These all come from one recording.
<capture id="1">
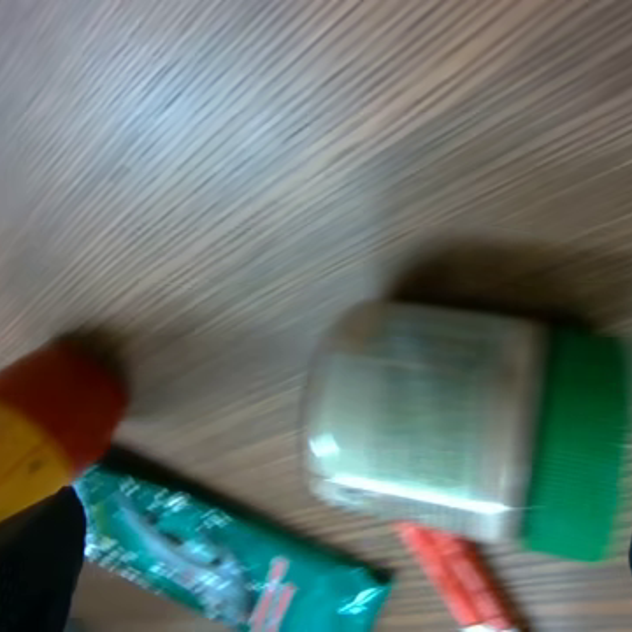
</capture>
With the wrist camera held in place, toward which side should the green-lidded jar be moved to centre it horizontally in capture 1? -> left
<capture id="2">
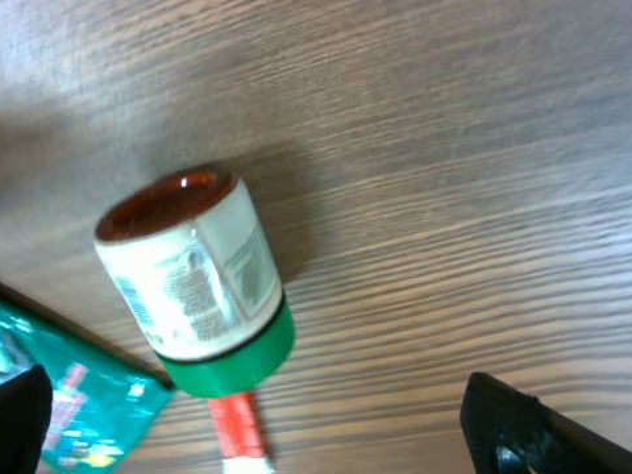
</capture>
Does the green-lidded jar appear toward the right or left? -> left
